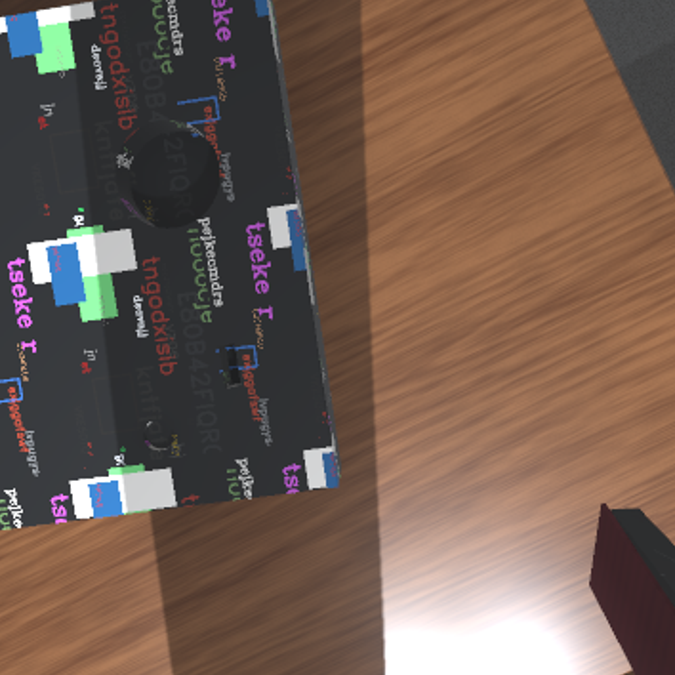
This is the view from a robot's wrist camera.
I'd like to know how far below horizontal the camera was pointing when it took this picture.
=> approximately 86°
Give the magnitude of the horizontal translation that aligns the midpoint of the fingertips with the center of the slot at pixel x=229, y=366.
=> approximately 0.05 metres
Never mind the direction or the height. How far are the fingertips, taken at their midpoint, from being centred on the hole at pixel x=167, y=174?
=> approximately 0.11 metres
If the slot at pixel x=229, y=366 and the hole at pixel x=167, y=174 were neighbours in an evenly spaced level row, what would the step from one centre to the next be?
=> approximately 0.08 metres
